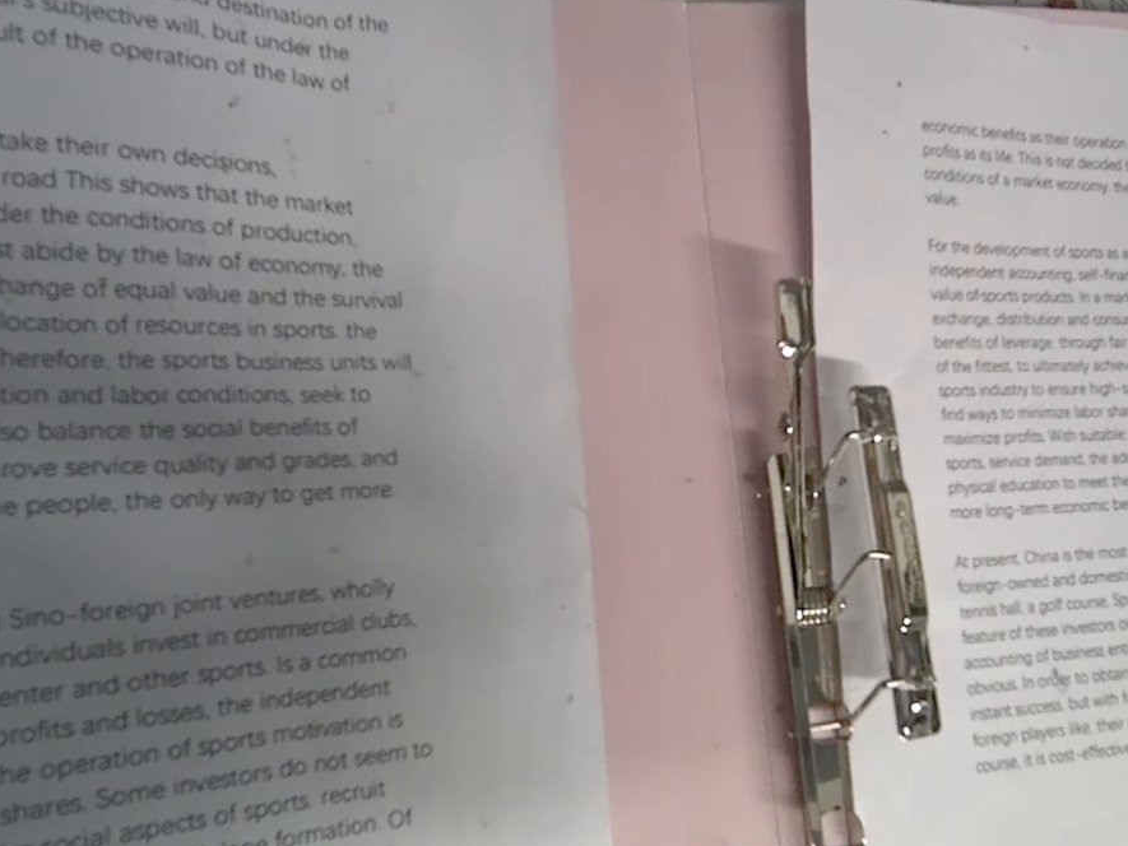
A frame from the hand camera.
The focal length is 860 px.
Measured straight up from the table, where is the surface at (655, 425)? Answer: 0 cm.
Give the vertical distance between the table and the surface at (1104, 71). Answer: 2 cm.
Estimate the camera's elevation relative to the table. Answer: 16 cm.
